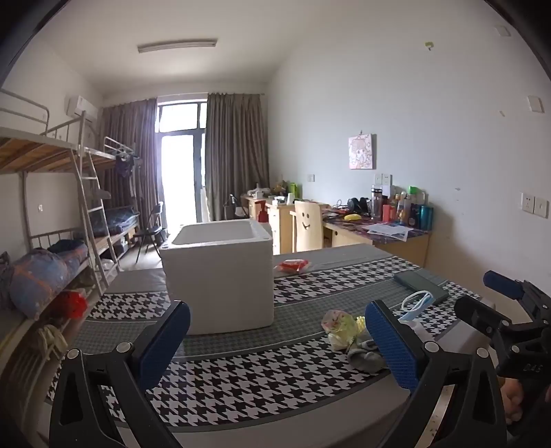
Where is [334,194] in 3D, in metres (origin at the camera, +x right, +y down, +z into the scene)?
(0.600, -0.472, 2.106)

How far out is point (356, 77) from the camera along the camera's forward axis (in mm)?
1403

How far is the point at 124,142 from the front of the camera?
9.348 feet

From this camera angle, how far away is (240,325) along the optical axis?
343 millimetres

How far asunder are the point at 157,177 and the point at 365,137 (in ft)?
11.310

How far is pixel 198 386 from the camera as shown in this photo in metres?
0.223

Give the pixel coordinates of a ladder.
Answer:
[91,214]

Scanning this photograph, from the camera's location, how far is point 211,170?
3.631 m

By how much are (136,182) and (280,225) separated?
2764mm

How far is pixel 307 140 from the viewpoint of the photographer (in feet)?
8.082

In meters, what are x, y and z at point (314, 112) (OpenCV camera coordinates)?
(0.447, -1.531, 2.180)

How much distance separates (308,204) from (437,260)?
94.5 cm

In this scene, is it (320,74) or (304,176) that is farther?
(304,176)

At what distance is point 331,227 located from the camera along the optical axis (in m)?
1.221

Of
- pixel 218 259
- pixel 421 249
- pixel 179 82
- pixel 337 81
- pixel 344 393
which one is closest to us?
pixel 344 393

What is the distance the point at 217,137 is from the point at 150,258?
2441 mm

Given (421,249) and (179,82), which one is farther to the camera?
(179,82)

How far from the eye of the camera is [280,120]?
10.291ft
